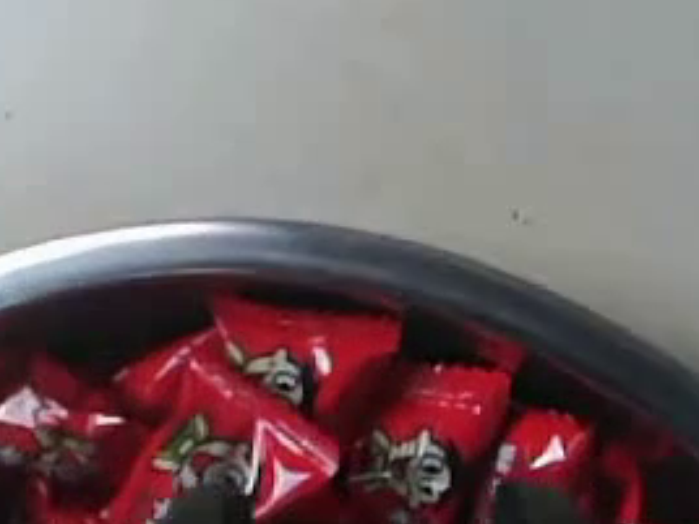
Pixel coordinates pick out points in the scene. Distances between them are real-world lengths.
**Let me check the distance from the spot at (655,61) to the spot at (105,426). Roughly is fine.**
Roughly 11 cm.

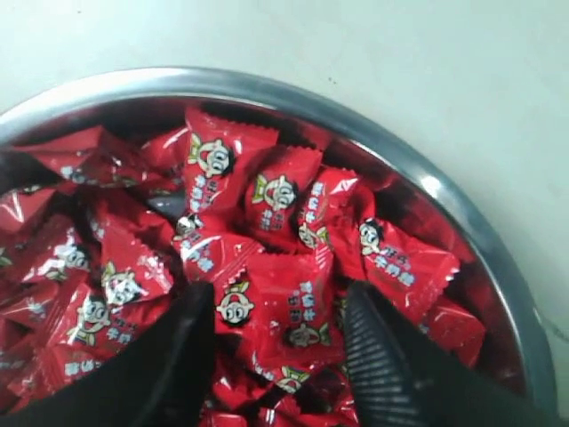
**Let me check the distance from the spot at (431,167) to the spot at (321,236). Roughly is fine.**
Roughly 5 cm.

